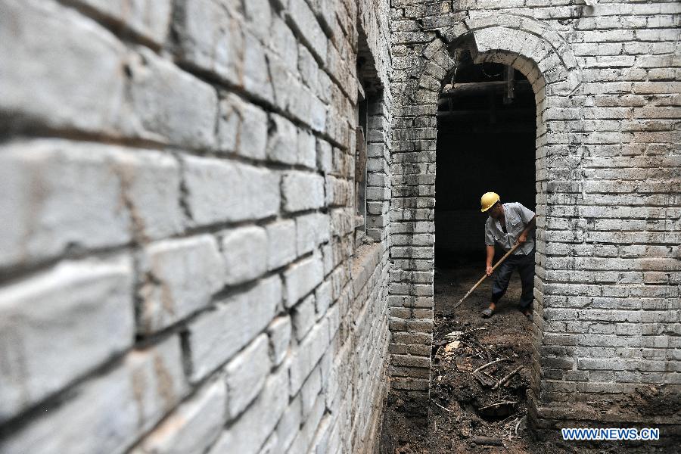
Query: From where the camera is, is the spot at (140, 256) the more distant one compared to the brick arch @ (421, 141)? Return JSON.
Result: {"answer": false}
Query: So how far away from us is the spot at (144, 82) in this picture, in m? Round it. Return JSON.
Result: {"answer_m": 1.4}
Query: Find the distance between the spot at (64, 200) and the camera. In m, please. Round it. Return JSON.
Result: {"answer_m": 1.3}
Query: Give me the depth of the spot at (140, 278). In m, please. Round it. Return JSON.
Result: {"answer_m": 1.4}
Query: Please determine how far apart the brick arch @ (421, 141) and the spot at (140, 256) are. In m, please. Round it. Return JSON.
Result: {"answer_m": 3.0}
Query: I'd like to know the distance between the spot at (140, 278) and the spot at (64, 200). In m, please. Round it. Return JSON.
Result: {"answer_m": 0.3}
